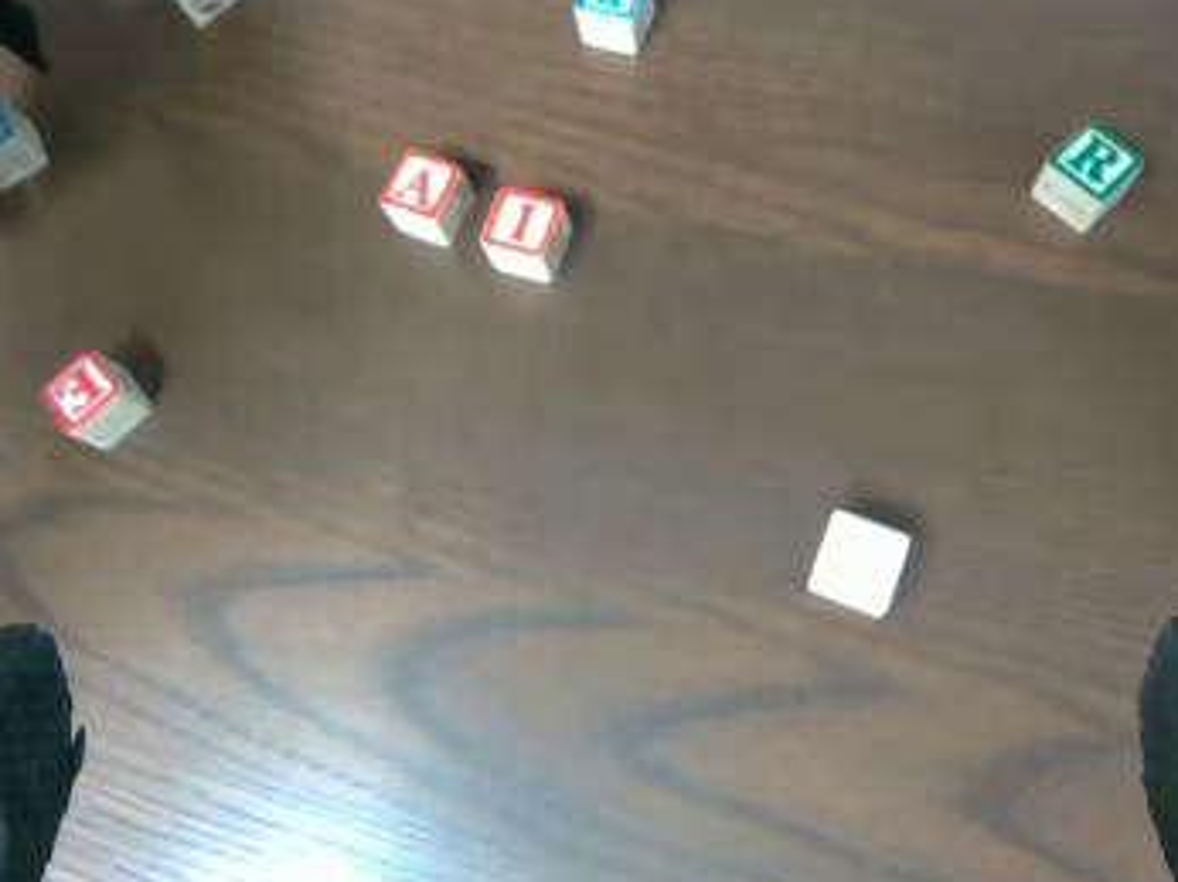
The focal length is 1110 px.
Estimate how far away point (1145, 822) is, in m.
0.400
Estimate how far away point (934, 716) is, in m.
0.425
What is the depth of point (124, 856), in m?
0.449
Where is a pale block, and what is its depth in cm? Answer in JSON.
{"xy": [430, 195], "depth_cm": 50.8}
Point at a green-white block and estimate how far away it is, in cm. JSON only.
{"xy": [1094, 168], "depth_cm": 46.7}
